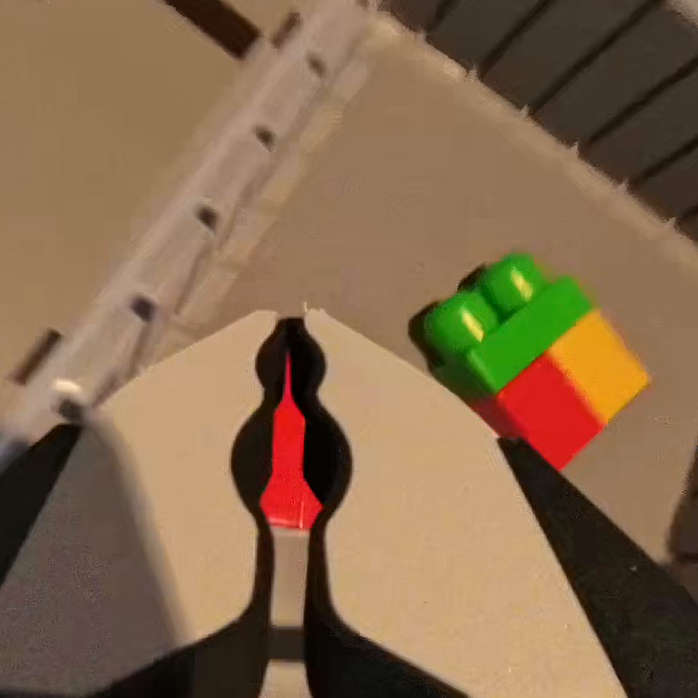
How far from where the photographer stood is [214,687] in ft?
0.23

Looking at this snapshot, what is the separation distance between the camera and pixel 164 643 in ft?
0.22

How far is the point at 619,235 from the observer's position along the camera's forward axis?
14.54 inches

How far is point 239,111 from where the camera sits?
0.19 m

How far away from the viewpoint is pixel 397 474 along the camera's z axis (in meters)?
0.09

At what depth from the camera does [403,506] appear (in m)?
0.09

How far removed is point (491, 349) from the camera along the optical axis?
281 millimetres

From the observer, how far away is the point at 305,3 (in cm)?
21.3

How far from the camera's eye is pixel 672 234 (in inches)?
15.10
